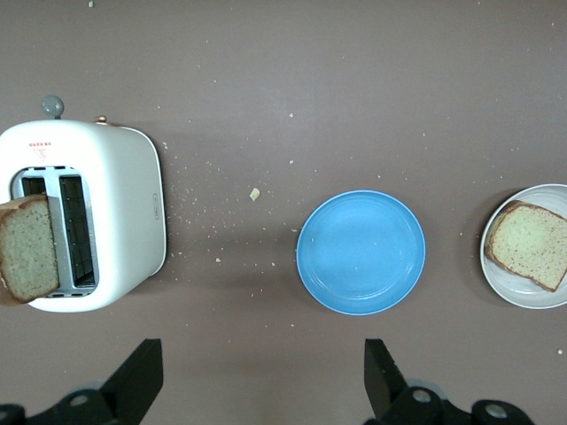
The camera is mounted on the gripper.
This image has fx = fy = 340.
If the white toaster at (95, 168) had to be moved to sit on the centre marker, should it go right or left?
right
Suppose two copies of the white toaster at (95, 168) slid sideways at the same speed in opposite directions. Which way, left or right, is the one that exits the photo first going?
left
